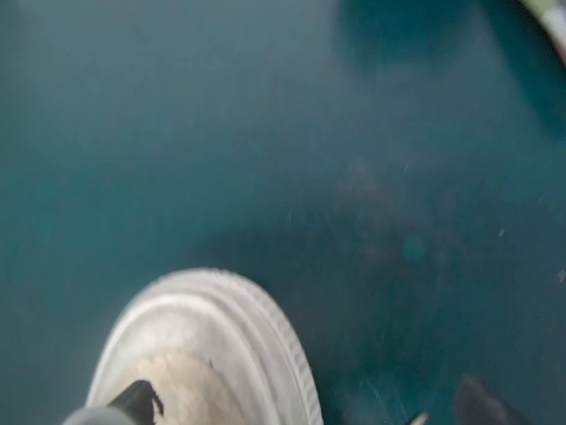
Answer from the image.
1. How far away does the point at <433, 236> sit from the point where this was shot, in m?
Somewhere near 0.162 m.
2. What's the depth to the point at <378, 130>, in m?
0.187 m from the camera.
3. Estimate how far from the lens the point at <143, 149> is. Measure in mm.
That's 225 mm.
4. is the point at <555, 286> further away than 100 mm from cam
Yes
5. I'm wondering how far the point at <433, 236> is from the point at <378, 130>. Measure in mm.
~67 mm
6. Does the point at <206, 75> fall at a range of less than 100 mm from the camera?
No
